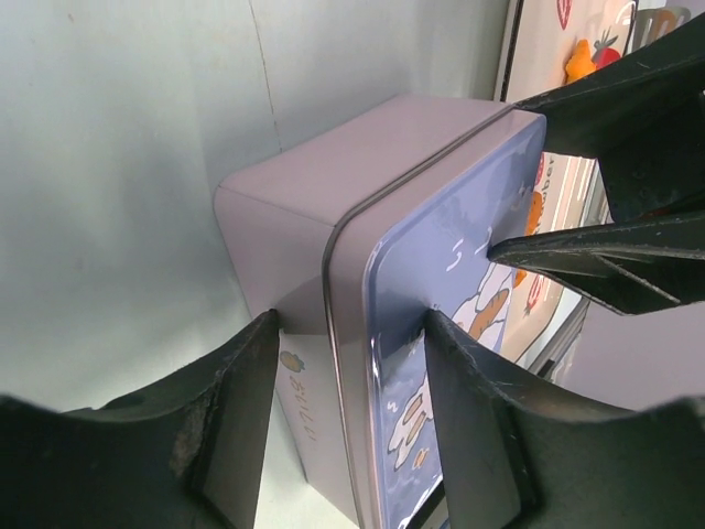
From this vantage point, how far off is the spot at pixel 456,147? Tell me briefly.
About 13.9 cm from the camera.
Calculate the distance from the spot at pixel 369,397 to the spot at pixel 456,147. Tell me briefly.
approx 8.4 cm
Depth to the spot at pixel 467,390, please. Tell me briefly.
9.1 cm.
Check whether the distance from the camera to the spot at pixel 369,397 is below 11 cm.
no
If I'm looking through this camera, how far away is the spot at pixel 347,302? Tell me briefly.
It's 11.2 cm away.
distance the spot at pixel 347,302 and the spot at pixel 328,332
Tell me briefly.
1.7 cm or so.
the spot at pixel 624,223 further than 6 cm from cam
yes
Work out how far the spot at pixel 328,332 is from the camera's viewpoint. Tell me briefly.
12.5 cm from the camera.
